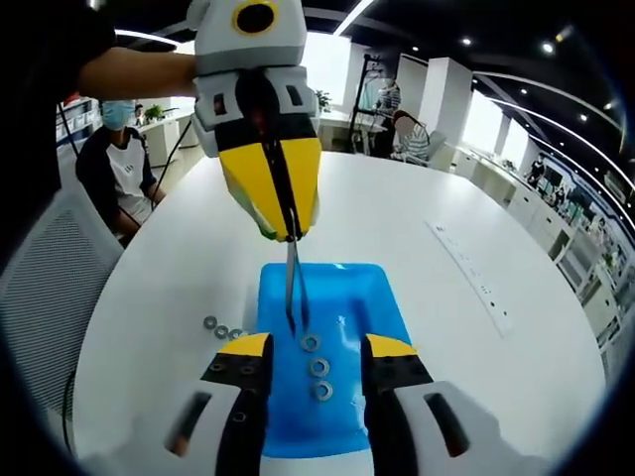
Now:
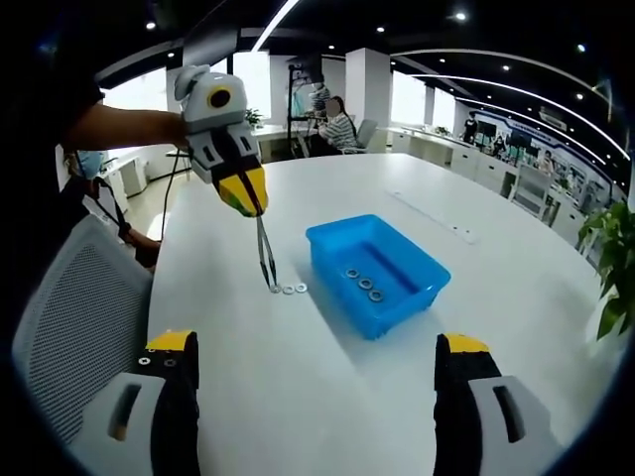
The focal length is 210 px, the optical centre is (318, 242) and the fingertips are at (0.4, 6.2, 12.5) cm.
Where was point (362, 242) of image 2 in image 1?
[353, 299]
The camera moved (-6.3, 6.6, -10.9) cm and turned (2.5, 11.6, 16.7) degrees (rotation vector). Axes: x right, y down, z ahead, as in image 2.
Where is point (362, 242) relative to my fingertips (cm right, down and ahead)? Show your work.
Same point in image 1: (353, 299)
Lens distortion: small
Corrected for the turn = (353, 299) rotated by (-2.5, -11.6, -16.7) degrees = (327, 301)
Parallax in y = 301 - 242 = 59 px
Pixels from centre = 301 - 242 = 59 px
Depth = (focal length × move down - pixels from centre × move ahead) / parallax = (210 × 6.6 - 59 × (-10.9)) / 59 = (1386 - (-643.1)) / 59 = 2029.1 / 59 = 34.4 cm
Right of the camera = (x - centre x) × depth / focal length = (362 - 318) × 34.4 / 210 = 7.2 cm
Down from the camera = (y - centre y) × depth / focal length = (242 - 242) × 34.4 / 210 = 0.0 cm
From the fingertips = (right, down, depth) - fingertips = (7.2, 0.0, 34.4) - (0.4, 6.2, 12.5) = (6.8, -6.2, 21.9) cm
Would the fingertips close on that exact spot? no
